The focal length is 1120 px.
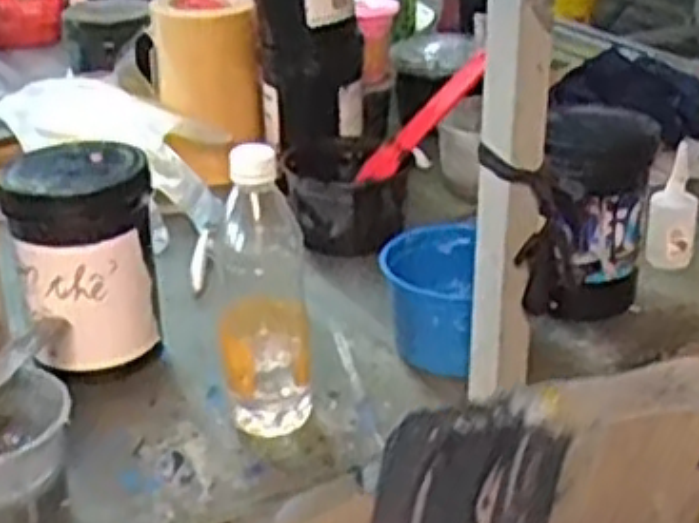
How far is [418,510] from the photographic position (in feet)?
0.932

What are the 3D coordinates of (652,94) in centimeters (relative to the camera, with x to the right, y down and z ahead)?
(33.9, -18.8, 125.1)

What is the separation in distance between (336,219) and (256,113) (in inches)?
8.44

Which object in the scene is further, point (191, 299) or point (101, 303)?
point (191, 299)

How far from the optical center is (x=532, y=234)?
710mm

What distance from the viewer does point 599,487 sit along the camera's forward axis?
0.307 m

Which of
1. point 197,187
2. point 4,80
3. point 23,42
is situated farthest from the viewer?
point 23,42

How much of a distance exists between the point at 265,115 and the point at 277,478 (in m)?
0.509

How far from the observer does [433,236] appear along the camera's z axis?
37.13 inches

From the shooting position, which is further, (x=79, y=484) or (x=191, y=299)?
(x=191, y=299)

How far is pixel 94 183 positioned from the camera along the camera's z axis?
2.743 ft

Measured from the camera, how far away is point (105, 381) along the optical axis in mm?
889

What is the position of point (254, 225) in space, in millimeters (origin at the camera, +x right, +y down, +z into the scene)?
(-66, -25, 780)

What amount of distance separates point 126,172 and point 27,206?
0.248ft

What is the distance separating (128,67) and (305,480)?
23.52 inches

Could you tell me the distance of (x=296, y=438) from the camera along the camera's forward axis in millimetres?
822

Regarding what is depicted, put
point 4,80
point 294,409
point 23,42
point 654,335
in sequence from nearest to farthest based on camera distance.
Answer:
1. point 294,409
2. point 654,335
3. point 4,80
4. point 23,42

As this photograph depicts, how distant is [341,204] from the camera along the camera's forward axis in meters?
1.029

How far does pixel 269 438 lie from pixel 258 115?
47.4 cm

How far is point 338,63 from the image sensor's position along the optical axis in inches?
44.78

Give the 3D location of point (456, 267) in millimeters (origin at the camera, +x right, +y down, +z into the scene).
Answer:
(90, 5, 943)

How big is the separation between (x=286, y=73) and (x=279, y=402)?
0.433 m

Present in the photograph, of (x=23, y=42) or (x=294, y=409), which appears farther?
(x=23, y=42)
